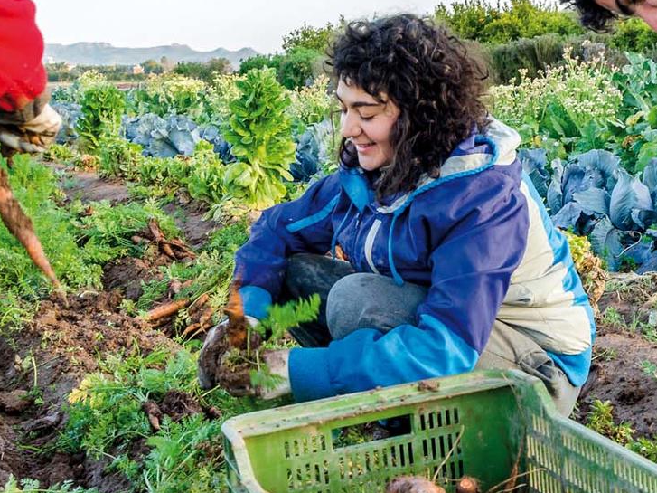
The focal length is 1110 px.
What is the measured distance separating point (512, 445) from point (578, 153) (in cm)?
605

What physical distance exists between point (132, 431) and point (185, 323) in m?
1.63

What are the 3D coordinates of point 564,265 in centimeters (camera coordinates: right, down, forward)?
(70, 6, 324)

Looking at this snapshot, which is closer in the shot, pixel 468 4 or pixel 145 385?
pixel 145 385

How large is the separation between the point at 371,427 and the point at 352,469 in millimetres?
925

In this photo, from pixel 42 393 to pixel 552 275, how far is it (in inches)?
103

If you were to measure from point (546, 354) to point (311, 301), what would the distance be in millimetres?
862

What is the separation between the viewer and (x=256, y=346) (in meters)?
3.01

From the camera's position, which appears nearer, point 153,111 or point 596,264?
point 596,264

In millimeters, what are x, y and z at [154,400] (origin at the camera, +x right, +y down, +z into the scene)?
(-619, 556, 4147)

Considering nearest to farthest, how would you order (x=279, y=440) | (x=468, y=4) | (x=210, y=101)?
1. (x=279, y=440)
2. (x=210, y=101)
3. (x=468, y=4)

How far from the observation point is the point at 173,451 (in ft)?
10.7

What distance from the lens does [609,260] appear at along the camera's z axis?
263 inches

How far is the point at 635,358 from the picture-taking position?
4.41m

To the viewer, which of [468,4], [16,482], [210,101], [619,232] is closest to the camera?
[16,482]

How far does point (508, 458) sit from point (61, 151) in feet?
16.1

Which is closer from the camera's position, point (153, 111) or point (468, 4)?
point (153, 111)

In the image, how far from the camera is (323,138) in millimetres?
10831

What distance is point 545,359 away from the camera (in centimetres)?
316

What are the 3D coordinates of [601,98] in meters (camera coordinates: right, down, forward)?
(2.53, -1.37, 10.06)

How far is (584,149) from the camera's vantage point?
8.74 metres

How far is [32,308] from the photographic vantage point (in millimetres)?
5903

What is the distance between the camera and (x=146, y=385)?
13.7 feet
